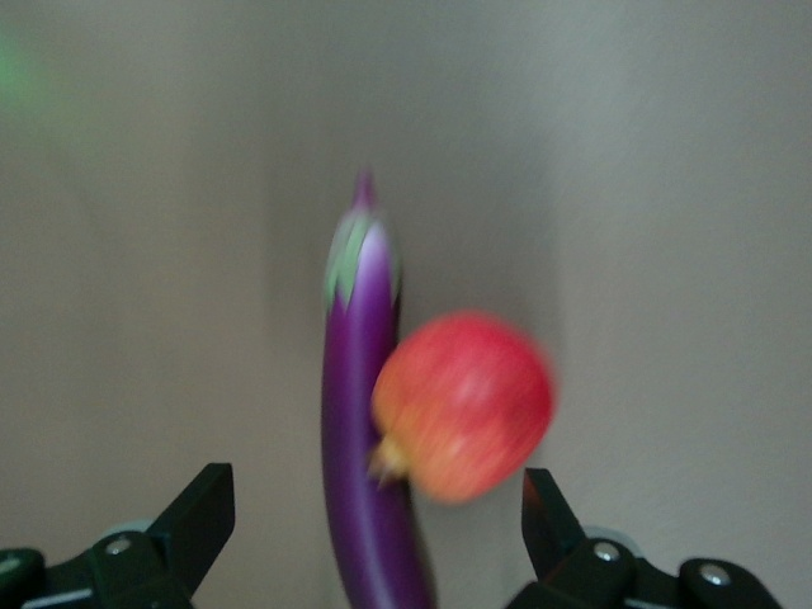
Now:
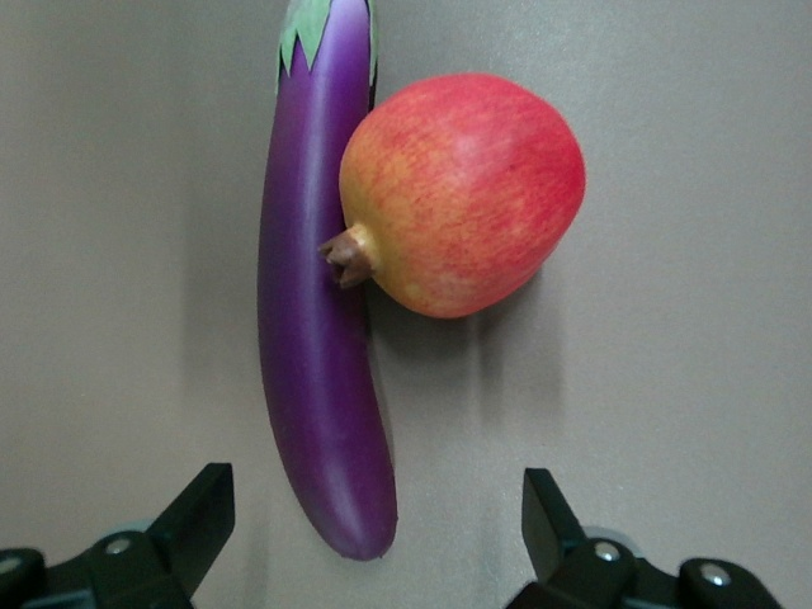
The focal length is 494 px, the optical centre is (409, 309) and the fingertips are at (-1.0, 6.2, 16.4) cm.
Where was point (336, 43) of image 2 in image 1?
[365, 283]
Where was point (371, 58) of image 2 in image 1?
[392, 287]
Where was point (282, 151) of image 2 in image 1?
[332, 371]
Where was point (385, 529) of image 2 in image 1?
out of view
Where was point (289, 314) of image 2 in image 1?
[345, 498]
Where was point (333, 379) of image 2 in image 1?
[379, 540]
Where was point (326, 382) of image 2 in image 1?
[375, 544]
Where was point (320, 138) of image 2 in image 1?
[358, 363]
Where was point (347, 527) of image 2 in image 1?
out of view
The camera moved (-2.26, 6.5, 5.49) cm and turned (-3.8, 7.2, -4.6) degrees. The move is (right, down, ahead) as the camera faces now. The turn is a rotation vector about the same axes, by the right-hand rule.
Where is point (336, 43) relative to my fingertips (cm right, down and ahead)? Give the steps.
Same point in image 1: (365, 283)
Lens distortion: small
Corrected for the turn = (365, 283) rotated by (3.8, -7.2, 4.6) degrees = (305, 243)
Parallax in y = 243 - 43 = 200 px
Pixels from centre = 243 - 309 = -66 px
Depth = (focal length · move down - pixels from centre · move ahead) / parallax = (494 · 6.5 - (-66) · 5.49) / 200 = (3211 - (-362.34)) / 200 = 3573.34 / 200 = 17.9 cm
Right of the camera ≈ -2.7 cm
Down from the camera ≈ -9.8 cm
Offset = (right, down, depth) - fingertips = (-2.7, -9.8, 17.9) - (-1.0, 6.2, 16.4) = (-1.7, -16.0, 1.5) cm
Would the fingertips close on that exact spot? no
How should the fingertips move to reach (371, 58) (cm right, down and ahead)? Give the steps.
Same point in image 1: (392, 287)
Lens distortion: small
Corrected for the turn = (392, 287) rotated by (3.8, -7.2, 4.6) degrees = (332, 250)
Parallax in y = 250 - 58 = 192 px
Pixels from centre = 250 - 309 = -59 px
Depth = (focal length · move down - pixels from centre · move ahead) / parallax = (494 · 6.5 - (-59) · 5.49) / 192 = (3211 - (-323.91)) / 192 = 3534.91 / 192 = 18.4 cm
Right of the camera = (x - centre x) · depth / focal length = (371 - 409) · 18.4 / 494 = -1.4 cm
Down from the camera = (y - centre y) · depth / focal length = (58 - 309) · 18.4 / 494 = -9.3 cm
Offset = (right, down, depth) - fingertips = (-1.4, -9.3, 18.4) - (-1.0, 6.2, 16.4) = (-0.4, -15.5, 2.0) cm
Would the fingertips close on that exact spot? no
